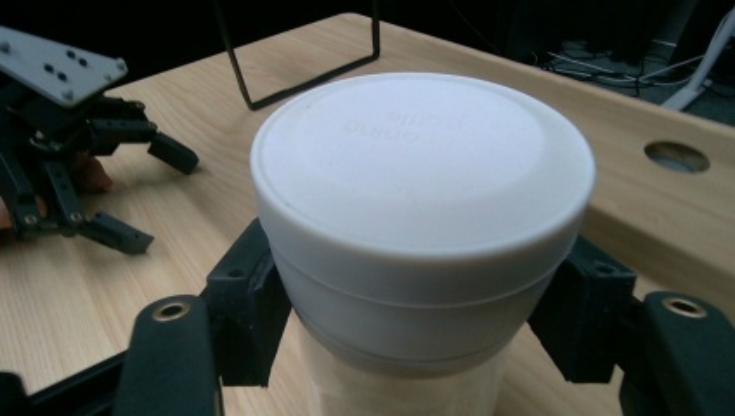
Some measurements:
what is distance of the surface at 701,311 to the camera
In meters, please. 0.067 m.
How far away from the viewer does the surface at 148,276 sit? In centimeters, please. Close to 32.3 cm.
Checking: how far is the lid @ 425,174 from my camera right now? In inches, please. Roughly 2.5 in.
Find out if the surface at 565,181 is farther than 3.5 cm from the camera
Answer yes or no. yes
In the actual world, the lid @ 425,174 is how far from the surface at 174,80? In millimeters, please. Just about 661 mm.
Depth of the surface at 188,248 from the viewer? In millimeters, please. About 345 mm.
